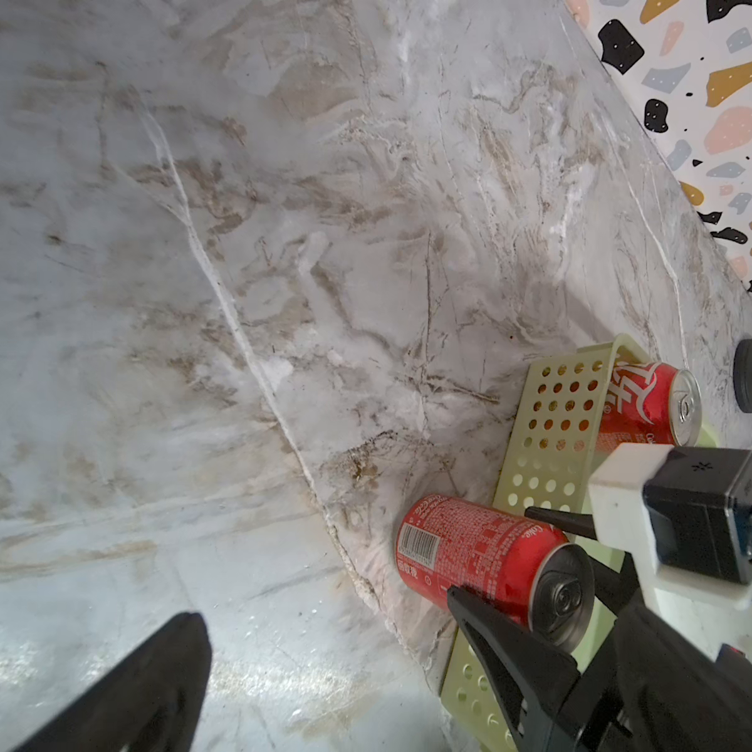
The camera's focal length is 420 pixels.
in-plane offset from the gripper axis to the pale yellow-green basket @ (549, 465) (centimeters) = right 10.3, down 10.0
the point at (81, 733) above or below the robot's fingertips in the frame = below
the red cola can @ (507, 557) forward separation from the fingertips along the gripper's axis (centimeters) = 10.0
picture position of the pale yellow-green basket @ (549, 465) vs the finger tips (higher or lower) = higher
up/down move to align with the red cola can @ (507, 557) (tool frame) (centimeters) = down 8.6
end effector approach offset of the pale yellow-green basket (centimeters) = 19.4
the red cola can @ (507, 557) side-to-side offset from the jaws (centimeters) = right 5.1
